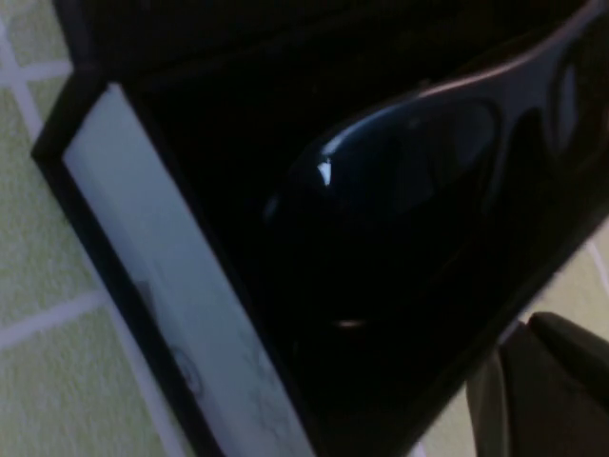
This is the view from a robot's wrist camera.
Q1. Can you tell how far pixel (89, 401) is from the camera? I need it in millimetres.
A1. Approx. 107 mm

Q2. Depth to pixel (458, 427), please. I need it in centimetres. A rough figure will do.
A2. Approx. 15 cm

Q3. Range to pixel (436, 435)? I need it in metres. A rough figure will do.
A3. Approx. 0.14 m

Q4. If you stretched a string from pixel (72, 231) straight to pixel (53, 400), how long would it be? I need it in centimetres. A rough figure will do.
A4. Approx. 3 cm

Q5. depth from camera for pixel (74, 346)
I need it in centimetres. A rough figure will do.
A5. Approx. 11 cm

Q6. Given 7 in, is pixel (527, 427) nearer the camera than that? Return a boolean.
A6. True

